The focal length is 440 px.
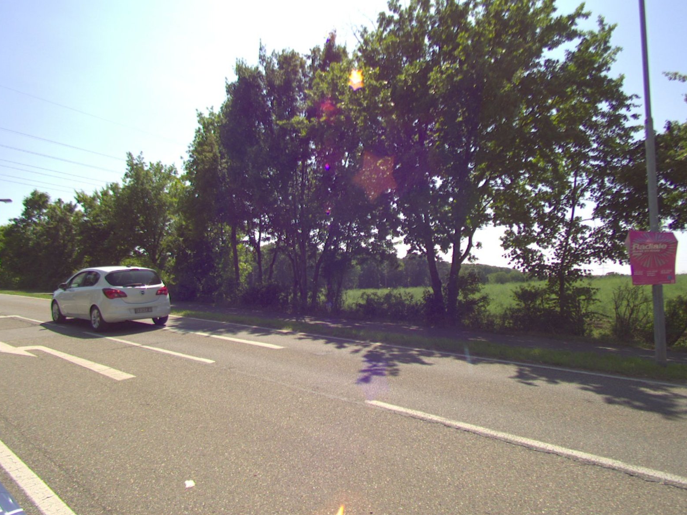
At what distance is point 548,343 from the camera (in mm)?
10540

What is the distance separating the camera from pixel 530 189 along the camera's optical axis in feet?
60.1

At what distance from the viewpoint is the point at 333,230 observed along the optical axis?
18.4 m

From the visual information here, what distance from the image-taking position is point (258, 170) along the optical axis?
52.4 ft

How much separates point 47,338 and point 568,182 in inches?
599

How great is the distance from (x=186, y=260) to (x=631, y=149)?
69.0 feet

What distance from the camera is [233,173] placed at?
57.2 feet

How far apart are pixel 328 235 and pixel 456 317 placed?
695 cm

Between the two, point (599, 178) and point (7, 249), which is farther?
point (7, 249)

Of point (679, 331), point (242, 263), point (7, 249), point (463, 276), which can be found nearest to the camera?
point (679, 331)

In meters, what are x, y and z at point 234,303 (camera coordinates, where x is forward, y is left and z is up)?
(20.55, 5.19, -2.12)

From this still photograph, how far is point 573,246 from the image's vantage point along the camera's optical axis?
43.8ft

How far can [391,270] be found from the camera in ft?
68.1

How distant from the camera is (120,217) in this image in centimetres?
2746

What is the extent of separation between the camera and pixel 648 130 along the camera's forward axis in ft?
22.3

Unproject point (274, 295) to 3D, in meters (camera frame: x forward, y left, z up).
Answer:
(18.76, 3.02, -1.59)

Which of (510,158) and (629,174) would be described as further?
(510,158)

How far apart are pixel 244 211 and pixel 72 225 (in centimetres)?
2562

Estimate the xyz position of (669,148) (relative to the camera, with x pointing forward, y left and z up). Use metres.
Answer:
(11.46, -8.26, 2.70)

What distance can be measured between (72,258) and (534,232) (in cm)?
3592

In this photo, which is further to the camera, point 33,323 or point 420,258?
point 420,258

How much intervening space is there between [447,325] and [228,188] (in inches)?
453

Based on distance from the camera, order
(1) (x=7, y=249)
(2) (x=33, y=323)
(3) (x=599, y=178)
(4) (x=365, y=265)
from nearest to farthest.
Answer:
(2) (x=33, y=323)
(3) (x=599, y=178)
(4) (x=365, y=265)
(1) (x=7, y=249)
